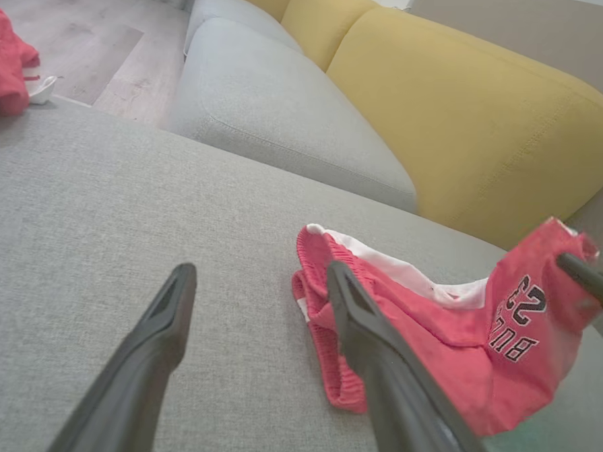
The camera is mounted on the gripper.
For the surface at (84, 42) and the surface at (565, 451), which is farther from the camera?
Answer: the surface at (84, 42)
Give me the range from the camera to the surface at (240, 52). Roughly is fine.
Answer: approx. 96 cm
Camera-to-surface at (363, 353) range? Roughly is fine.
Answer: approx. 8 cm
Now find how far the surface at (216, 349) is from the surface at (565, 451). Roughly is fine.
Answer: approx. 32 cm
